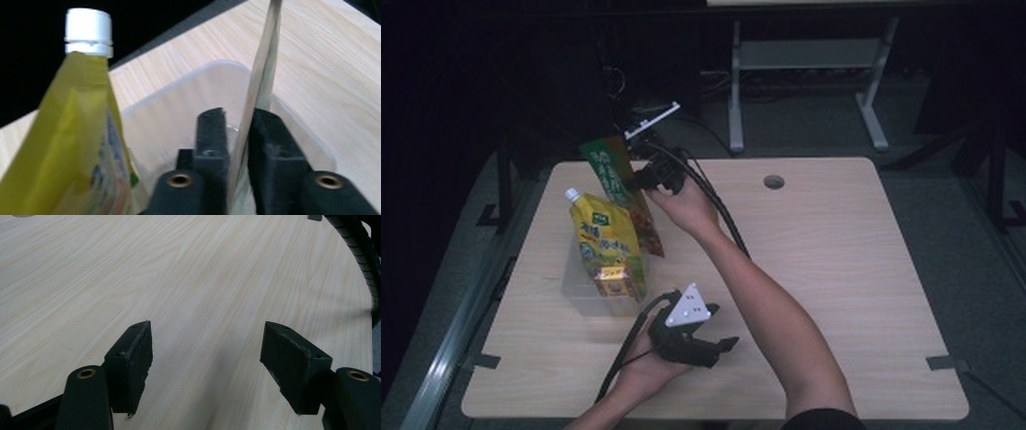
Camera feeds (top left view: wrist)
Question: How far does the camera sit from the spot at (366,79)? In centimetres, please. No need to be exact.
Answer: 32 centimetres

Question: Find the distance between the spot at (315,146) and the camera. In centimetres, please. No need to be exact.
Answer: 20 centimetres

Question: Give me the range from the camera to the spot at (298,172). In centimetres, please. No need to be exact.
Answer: 7 centimetres

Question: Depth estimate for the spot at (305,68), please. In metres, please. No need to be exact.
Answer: 0.34 metres

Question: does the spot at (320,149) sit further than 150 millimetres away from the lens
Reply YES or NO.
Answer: YES

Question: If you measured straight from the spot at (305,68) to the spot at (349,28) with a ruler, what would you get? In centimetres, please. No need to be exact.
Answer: 8 centimetres

